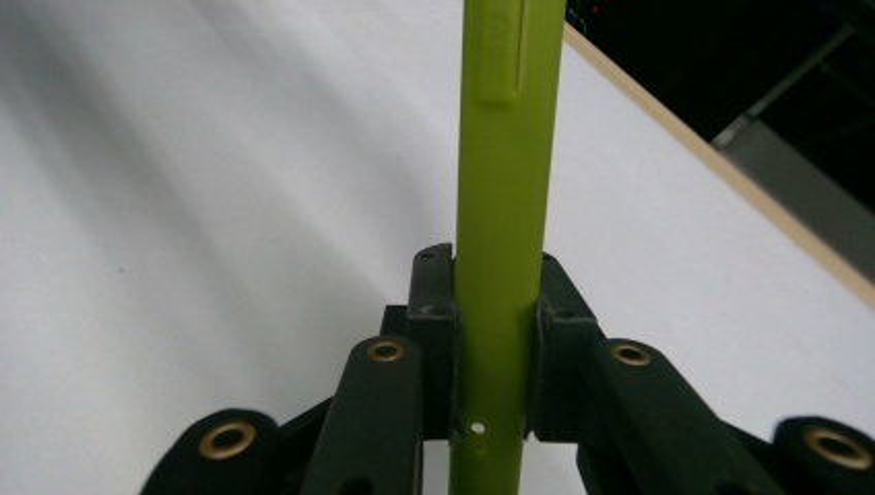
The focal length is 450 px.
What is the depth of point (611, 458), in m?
0.065
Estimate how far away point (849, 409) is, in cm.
24.2
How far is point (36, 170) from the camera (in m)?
0.153
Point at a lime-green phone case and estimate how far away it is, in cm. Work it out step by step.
Position in the image: (506, 207)
Edges: (457, 245), (542, 248)
Size in pixels = sqrt((542 - 457)^2 + (248 - 245)^2) = 85 px
Actual size ≈ 1.5 cm
Distance from the camera = focal length * actual size / size in pixels = 450 * 1.5 / 85 = 7.9 cm
